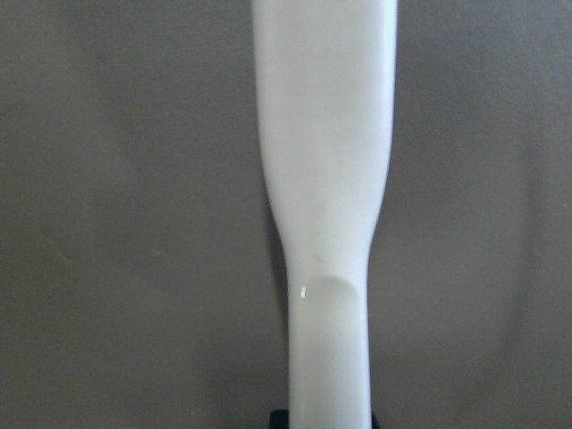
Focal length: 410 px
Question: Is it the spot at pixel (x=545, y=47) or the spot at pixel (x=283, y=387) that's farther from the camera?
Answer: The spot at pixel (x=283, y=387)

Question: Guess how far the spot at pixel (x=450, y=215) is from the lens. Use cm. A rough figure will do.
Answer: 20 centimeters

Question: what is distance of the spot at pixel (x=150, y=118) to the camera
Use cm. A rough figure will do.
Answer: 19 centimeters

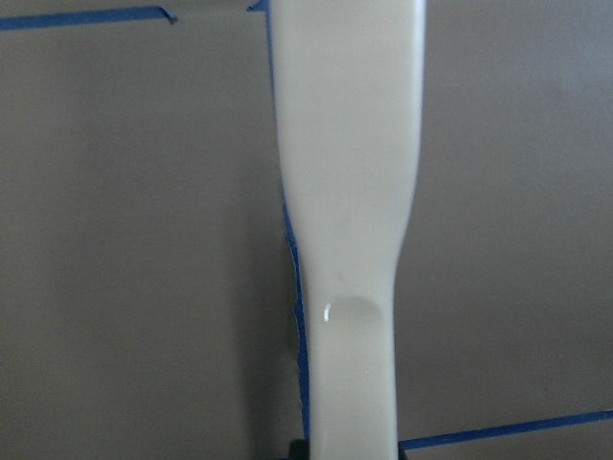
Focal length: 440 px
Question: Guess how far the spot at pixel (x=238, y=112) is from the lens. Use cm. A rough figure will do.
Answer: 37 centimeters

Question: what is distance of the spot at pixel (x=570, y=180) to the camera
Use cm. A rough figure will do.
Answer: 40 centimeters

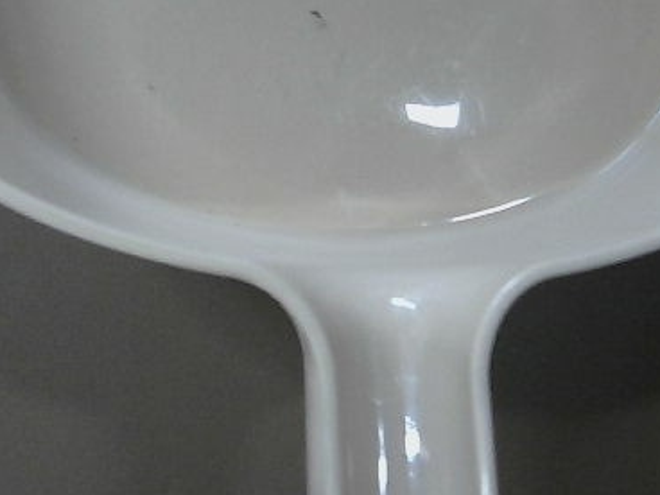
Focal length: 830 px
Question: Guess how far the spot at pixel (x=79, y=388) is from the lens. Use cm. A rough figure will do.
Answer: 22 centimeters

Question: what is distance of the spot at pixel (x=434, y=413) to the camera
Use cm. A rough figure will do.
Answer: 14 centimeters

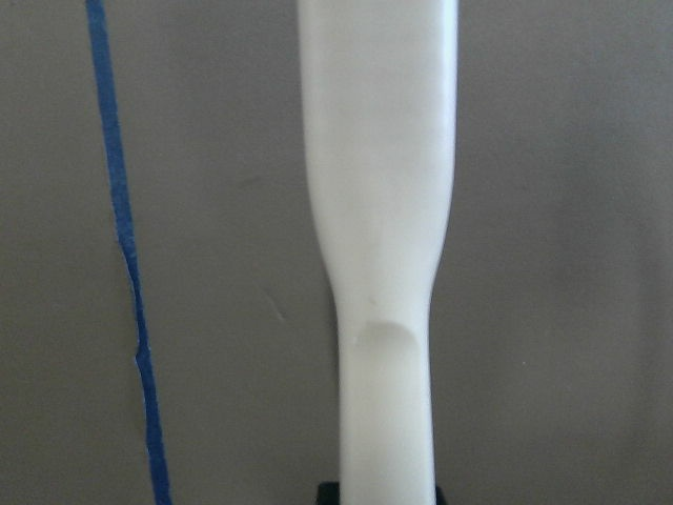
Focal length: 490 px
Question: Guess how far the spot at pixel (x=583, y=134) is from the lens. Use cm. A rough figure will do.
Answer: 24 centimeters

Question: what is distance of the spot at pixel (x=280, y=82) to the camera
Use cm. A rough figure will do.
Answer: 25 centimeters

